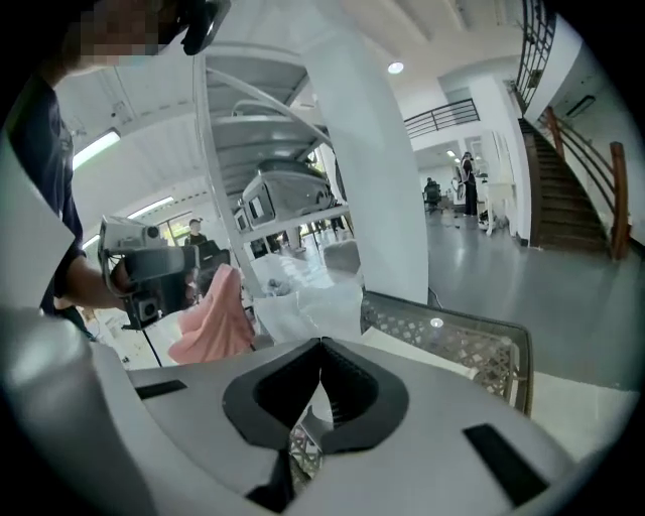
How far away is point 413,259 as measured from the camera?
54.0cm

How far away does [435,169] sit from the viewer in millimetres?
3928

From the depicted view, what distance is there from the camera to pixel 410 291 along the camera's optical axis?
0.550 meters

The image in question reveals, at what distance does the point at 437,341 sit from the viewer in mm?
338

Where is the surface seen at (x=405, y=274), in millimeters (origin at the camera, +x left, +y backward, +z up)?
(-303, -526, -55)

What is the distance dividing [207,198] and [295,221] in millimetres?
4813

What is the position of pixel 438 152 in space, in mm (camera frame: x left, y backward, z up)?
(-3691, -3601, 3453)

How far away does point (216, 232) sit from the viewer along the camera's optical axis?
12.743 ft

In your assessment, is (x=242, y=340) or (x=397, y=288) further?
(x=242, y=340)

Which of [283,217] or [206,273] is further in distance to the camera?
[206,273]

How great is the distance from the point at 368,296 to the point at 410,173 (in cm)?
52.6

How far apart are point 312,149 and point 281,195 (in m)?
0.493

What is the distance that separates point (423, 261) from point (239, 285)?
113.7cm

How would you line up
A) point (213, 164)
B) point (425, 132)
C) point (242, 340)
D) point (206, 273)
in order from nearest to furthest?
point (213, 164) → point (242, 340) → point (206, 273) → point (425, 132)

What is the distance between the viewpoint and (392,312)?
19.87 inches

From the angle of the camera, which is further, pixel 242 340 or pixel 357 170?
pixel 242 340

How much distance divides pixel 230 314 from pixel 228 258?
922 millimetres

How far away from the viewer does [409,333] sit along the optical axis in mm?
401

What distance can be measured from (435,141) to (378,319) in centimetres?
602.3

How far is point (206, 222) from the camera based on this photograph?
370.6 centimetres

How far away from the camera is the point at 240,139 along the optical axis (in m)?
0.506

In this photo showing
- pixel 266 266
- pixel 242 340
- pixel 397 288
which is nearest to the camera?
pixel 397 288

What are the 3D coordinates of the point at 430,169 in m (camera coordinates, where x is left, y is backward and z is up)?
(-3.565, -4.040, 3.013)
